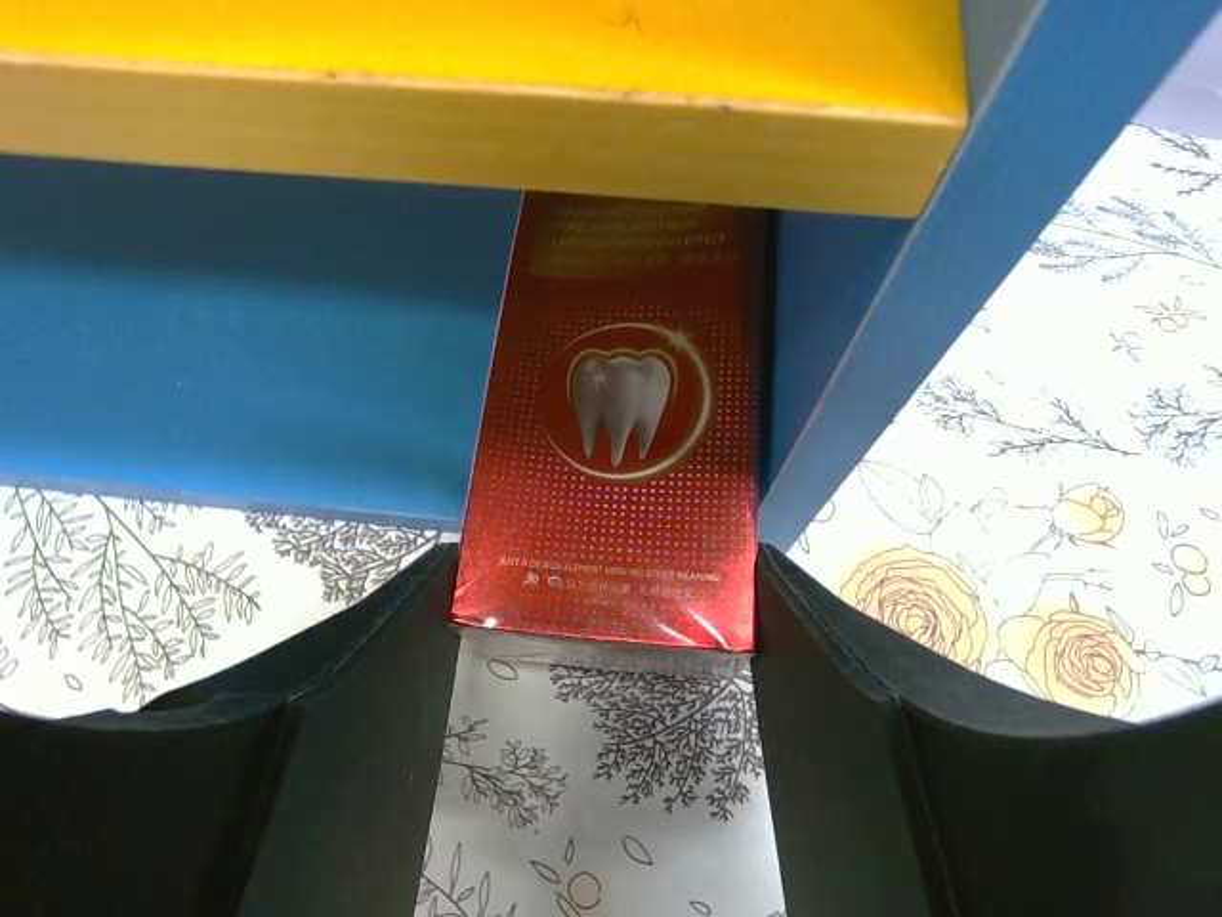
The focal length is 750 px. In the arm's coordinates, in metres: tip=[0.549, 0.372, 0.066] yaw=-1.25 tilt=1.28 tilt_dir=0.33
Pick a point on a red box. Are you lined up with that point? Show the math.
Red box: at (613, 501)
Where the gripper would land, going straight down: (604, 563)
Error right in the image ≈ 0.003 m
Error up in the image ≈ 0.009 m
Image right, in the arm's axes = (cos(yaw), sin(yaw)) = (cos(-1.25), sin(-1.25)) = (0.315, -0.949)
Image up, in the arm's axes = (-sin(yaw), cos(yaw)) = (0.949, 0.315)
Move = error right × image right + error up × image up = 0.003 × (0.315, -0.949) + 0.009 × (0.949, 0.315) = (0.009, 0.000) m
Target = tip + move = (0.549, 0.372) + (0.009, 0.000) = (0.558, 0.372) m
Length of the move = √(0.009² + 0.000²) = 0.009 m
Lined up (within 0.02 m)? 0.009 < 0.02, so yes
